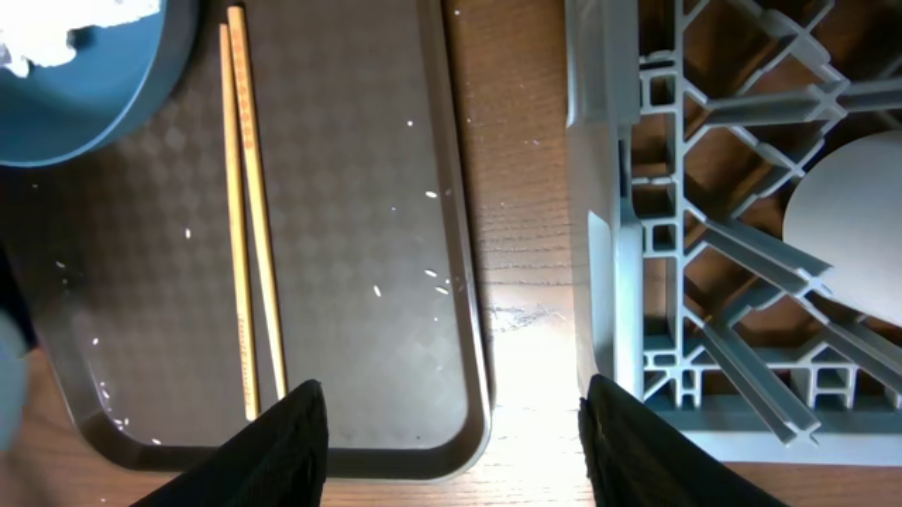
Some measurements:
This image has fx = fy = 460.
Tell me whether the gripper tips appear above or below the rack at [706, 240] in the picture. below
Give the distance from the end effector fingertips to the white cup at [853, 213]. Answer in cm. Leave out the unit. 16.5
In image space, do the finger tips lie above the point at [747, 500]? yes
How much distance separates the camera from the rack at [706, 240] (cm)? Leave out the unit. 20.8
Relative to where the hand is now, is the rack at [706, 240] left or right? right
